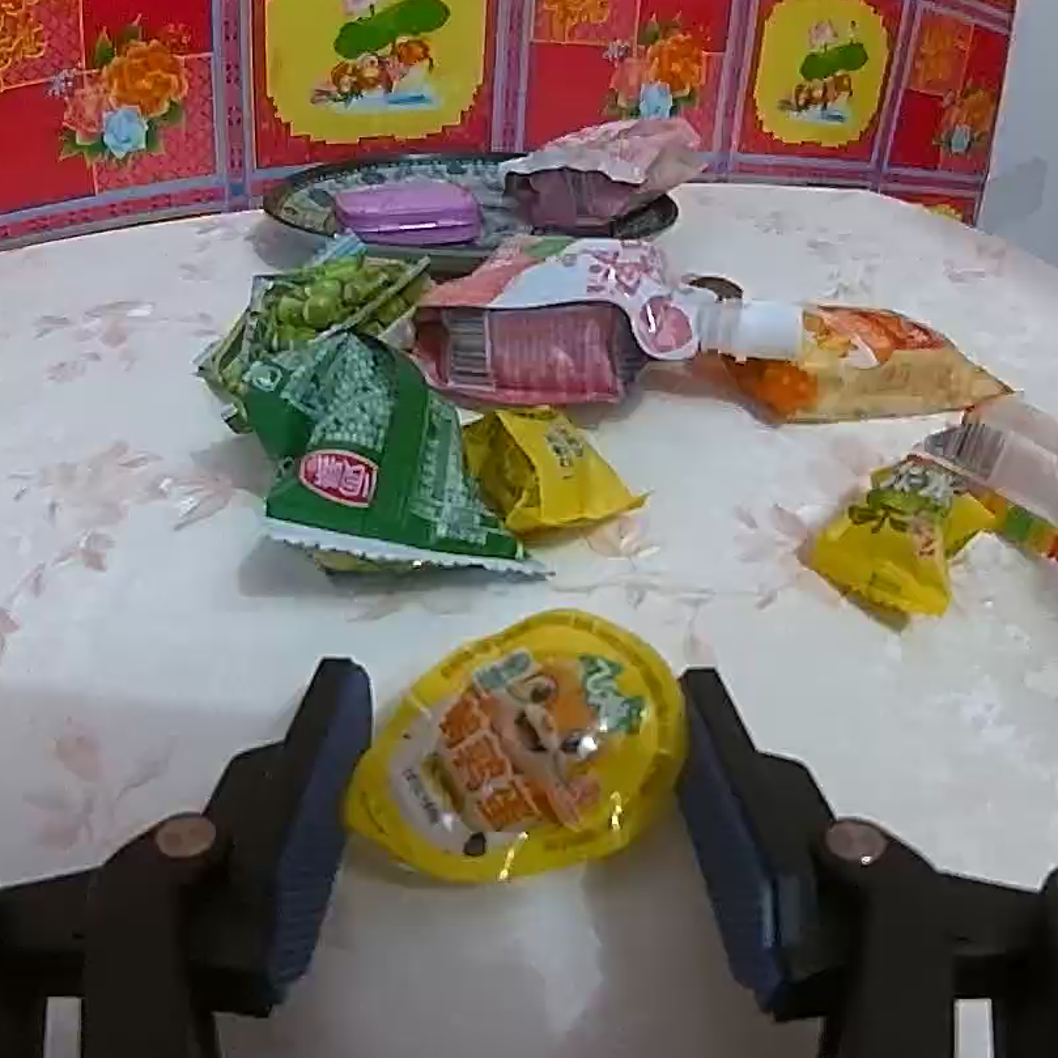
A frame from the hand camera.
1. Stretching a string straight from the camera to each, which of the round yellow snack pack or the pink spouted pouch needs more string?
the pink spouted pouch
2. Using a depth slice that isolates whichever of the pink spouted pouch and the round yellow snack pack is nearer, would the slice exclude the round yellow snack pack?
no
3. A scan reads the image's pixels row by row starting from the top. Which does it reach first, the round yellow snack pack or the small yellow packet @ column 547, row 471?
the small yellow packet
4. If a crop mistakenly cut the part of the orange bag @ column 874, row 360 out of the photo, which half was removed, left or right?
right
